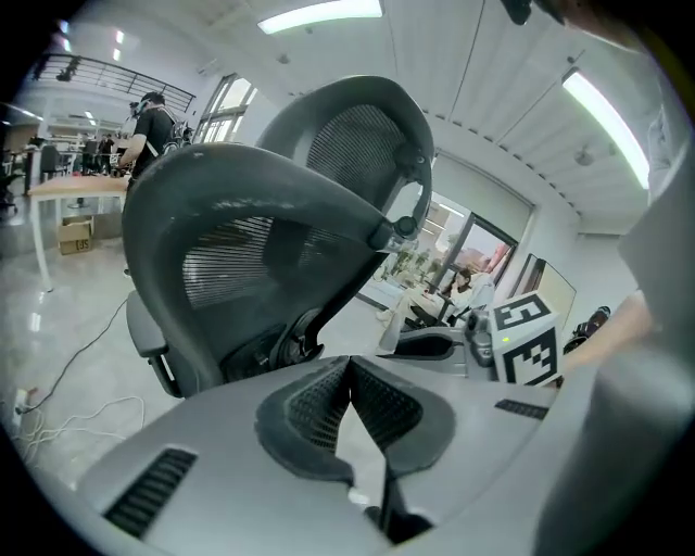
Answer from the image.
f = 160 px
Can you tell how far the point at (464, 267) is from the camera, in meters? about 2.329 m
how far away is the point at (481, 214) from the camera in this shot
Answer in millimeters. about 2019 mm
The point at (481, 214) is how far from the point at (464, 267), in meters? about 0.882 m
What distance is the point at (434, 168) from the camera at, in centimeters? about 207.8 cm
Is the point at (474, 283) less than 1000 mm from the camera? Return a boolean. false
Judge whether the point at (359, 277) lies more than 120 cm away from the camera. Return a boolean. false
